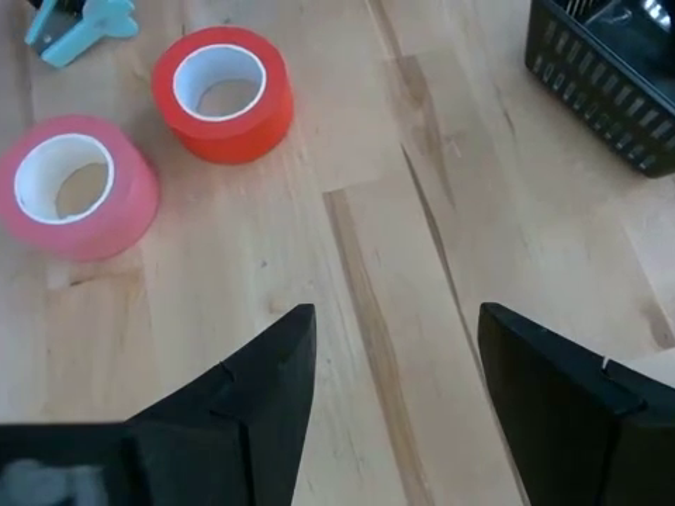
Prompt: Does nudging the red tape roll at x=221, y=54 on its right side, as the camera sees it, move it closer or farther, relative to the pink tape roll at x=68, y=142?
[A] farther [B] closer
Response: [B] closer

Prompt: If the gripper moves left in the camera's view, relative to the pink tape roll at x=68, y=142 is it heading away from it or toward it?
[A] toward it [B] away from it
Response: [A] toward it

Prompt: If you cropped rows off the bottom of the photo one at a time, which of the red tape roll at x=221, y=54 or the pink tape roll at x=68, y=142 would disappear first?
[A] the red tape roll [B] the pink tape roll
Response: [B] the pink tape roll

